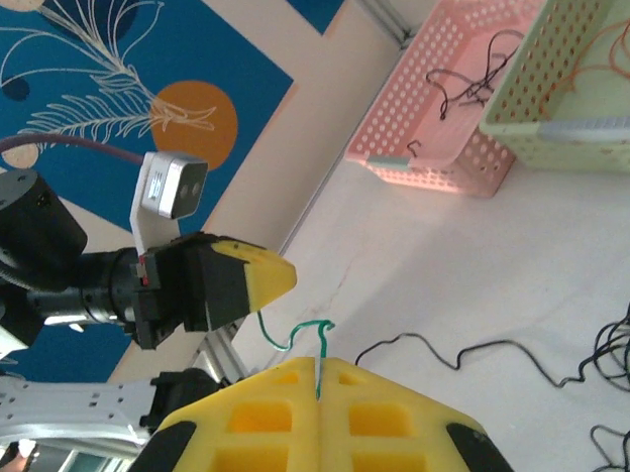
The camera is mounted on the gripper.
Let me know how far beyond the point at x=88, y=415 the point at x=348, y=24 sits along the viewing direction.
=> 0.37 meters
What is the Euclidean distance between the point at x=88, y=415 and the point at x=405, y=258?
=> 0.41 meters
Tell me how far into the scene the point at x=412, y=188 sits, measured from the camera.
=> 0.54 meters
How much depth separates the point at x=405, y=258 from the point at x=330, y=283?
=> 0.09 meters
Depth to the point at x=111, y=394, please.
=> 0.46 meters
What's the range from the camera to the point at x=246, y=392?
=> 0.07 meters
